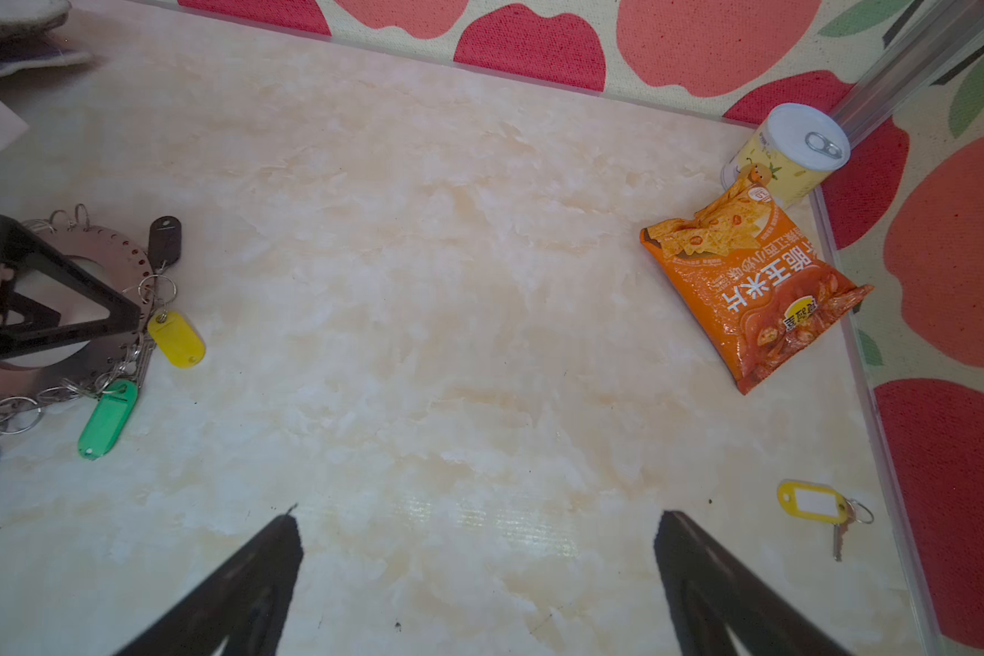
To crop the yellow tag @ x=809, y=501 out of the photo while keeping the orange snack packet @ x=764, y=296, which edge should you trim from: bottom or top? bottom
If a grasp were aimed at the exact centre of this view, on which side of the yellow tag @ x=809, y=501 would the gripper close, right or left? left
Which side edge of the image does the yellow tag @ x=809, y=501 fail to be nearer to than the green-tagged key @ x=116, y=403, right or left? left
If the picture were flipped upside down, would the orange snack packet @ x=764, y=296 be below the yellow tag @ x=809, y=501? yes
A crop window is centered on the orange snack packet @ x=764, y=296. To re-center it on the green-tagged key @ x=116, y=403, which way should it slide, left or right? left
